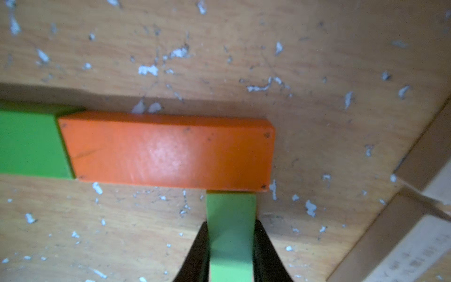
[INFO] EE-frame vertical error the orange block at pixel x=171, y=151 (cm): 5.4 up
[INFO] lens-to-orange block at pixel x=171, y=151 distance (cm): 6.7
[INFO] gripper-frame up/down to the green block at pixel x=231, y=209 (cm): 2.3 up
